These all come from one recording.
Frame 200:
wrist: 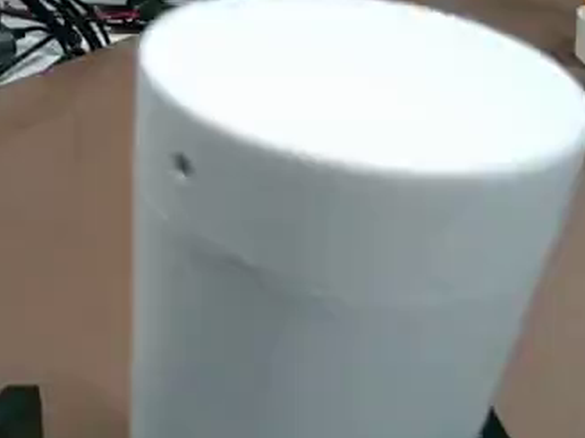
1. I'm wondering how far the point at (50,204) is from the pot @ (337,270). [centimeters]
About 32 cm
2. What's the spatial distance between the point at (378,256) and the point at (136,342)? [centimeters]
About 5 cm
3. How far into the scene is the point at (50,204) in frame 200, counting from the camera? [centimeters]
About 37 cm
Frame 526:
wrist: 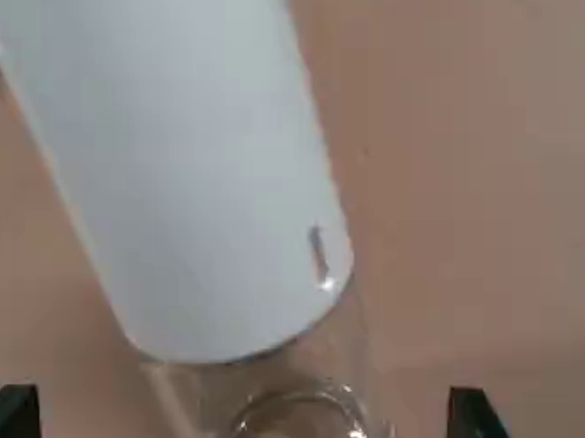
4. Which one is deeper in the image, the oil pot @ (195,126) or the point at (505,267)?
The point at (505,267)
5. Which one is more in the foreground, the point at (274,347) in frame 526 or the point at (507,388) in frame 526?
The point at (274,347) in frame 526
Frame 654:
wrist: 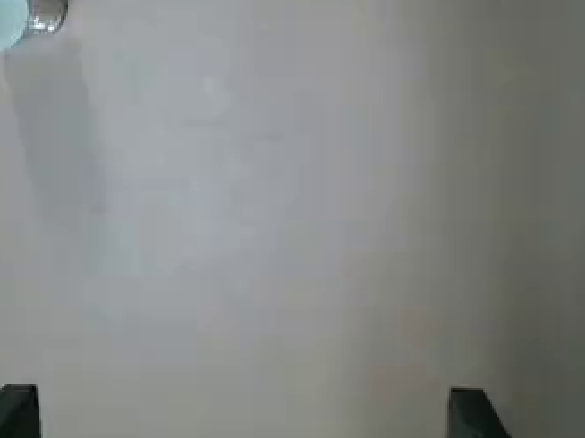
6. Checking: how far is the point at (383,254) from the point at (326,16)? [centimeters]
About 19 cm
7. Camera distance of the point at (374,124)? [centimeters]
About 53 cm
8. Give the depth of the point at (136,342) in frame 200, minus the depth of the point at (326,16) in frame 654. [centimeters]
-40 cm
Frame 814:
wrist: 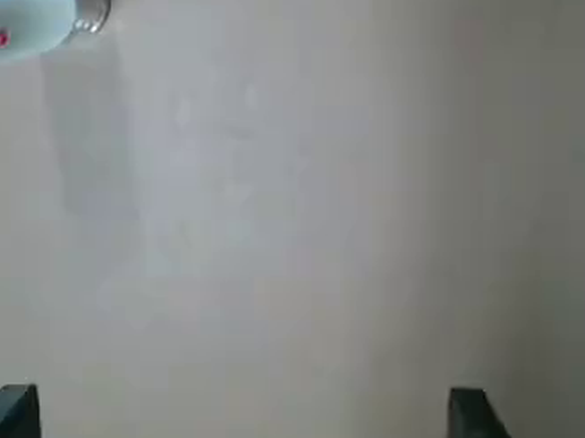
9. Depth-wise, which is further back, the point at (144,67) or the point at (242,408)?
The point at (242,408)
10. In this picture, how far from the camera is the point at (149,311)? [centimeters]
About 58 cm
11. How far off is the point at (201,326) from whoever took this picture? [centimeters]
About 58 cm
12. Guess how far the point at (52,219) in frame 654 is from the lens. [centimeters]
About 56 cm
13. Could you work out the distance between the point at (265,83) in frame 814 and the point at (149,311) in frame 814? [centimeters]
About 21 cm
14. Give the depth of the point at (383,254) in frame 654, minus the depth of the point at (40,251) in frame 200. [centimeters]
23 cm
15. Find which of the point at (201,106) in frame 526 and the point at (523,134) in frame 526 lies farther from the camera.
The point at (523,134) in frame 526
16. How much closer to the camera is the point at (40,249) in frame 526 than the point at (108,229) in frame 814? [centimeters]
22 cm
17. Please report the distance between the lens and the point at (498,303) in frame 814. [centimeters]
About 56 cm
